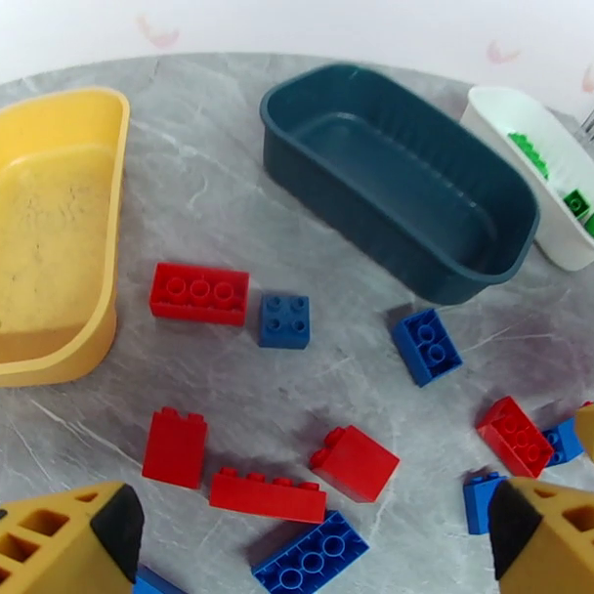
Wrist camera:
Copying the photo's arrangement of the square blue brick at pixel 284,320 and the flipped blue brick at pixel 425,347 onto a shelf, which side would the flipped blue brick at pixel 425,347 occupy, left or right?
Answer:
right
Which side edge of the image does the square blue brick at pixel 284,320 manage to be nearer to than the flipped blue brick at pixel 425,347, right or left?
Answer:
left
